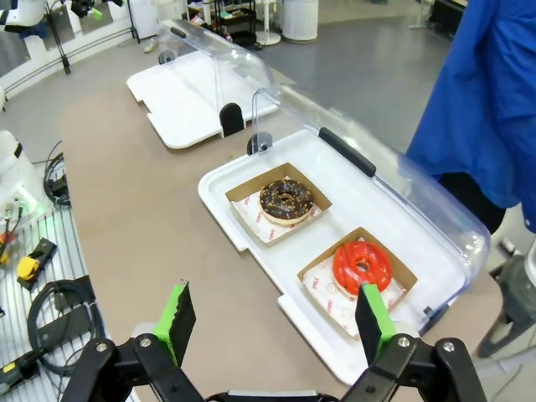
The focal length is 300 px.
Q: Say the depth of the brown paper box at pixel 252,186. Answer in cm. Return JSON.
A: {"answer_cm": 55.2}
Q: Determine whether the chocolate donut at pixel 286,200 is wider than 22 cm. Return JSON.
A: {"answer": false}
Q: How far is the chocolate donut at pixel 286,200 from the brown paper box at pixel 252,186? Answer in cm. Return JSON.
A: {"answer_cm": 7.1}
